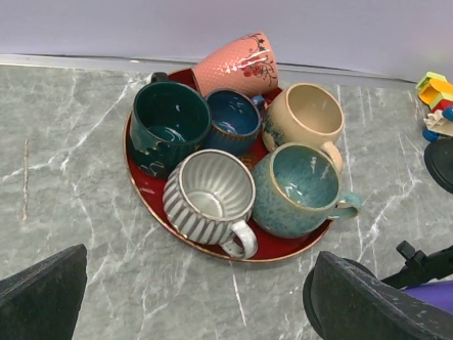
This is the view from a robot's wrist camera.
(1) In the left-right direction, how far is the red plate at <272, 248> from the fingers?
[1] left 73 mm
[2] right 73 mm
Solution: 2
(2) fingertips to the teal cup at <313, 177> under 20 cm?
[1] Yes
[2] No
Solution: 2
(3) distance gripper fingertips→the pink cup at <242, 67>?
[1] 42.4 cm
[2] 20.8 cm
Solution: 1
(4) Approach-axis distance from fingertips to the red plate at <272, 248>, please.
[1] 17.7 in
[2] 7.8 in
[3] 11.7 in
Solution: 2
